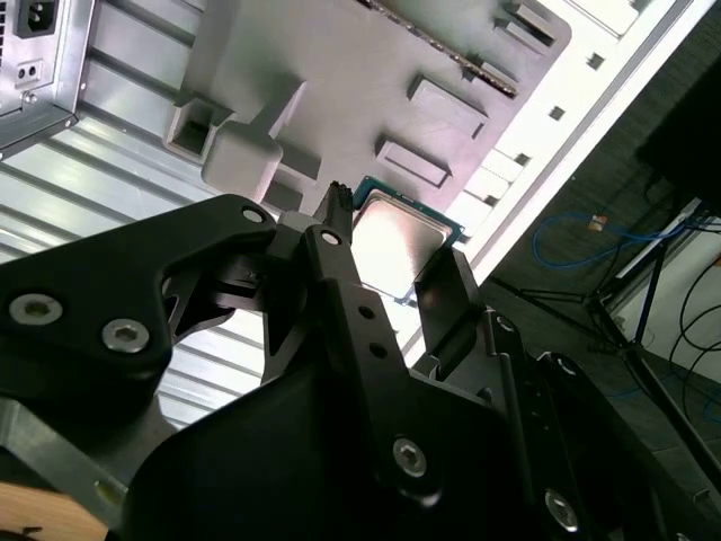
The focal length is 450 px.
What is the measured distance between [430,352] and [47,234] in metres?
0.388

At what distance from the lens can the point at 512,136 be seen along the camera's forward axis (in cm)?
33.4

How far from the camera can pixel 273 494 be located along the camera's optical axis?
0.190 feet

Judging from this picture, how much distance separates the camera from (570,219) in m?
1.318

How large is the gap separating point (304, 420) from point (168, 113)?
0.321 metres

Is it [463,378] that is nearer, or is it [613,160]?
[463,378]

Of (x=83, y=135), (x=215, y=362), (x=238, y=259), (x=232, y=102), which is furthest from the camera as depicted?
(x=215, y=362)

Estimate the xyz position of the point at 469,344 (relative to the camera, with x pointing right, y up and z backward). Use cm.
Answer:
(3.1, -2.2, -12.5)

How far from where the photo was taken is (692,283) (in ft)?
4.169

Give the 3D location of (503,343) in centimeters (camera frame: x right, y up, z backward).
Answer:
(3.6, -1.9, -11.2)

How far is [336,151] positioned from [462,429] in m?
0.281

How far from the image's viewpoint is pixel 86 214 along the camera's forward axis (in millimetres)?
374

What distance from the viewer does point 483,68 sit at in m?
0.279

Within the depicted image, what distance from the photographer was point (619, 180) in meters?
1.248

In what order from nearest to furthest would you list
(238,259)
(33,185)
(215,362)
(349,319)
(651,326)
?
(349,319) → (238,259) → (33,185) → (215,362) → (651,326)

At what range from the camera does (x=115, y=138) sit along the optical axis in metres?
0.338

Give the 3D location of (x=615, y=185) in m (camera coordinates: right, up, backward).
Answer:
(0.728, 0.231, -1.256)

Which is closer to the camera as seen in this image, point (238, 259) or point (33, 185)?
point (238, 259)

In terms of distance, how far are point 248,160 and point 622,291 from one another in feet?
4.577

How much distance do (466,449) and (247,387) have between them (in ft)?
1.456

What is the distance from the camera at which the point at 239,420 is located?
0.065 meters

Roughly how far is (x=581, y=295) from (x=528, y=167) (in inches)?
44.76

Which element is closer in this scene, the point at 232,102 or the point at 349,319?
the point at 349,319
